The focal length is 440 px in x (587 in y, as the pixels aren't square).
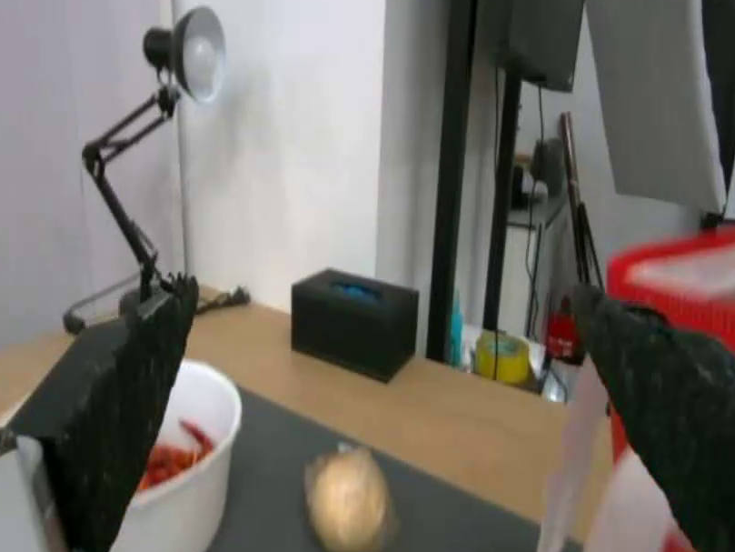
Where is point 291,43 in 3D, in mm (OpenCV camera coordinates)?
(-149, -341, 862)

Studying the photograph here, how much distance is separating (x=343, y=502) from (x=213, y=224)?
75.0 centimetres

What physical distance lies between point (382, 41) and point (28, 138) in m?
0.875

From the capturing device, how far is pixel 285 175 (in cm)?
91.9

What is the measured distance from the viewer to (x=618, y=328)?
104 millimetres

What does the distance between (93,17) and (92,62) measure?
0.080 metres

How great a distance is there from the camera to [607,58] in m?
1.658

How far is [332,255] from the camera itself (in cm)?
89.6

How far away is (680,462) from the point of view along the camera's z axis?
0.087 m

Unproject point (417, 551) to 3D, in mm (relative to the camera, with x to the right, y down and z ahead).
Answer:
(51, 212, 448)

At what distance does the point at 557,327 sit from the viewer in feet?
8.451

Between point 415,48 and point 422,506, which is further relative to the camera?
point 415,48

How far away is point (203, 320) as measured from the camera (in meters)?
0.900

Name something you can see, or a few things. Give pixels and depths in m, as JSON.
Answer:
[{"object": "black desk lamp", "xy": [180, 55], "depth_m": 0.734}, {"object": "black tissue box", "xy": [352, 322], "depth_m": 0.744}, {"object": "takeout bag", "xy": [697, 265], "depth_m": 0.233}]

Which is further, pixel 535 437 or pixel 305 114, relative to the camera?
pixel 305 114

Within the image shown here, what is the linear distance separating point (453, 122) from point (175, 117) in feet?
2.084

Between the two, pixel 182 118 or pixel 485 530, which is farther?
pixel 182 118

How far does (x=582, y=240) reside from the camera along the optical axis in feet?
8.468
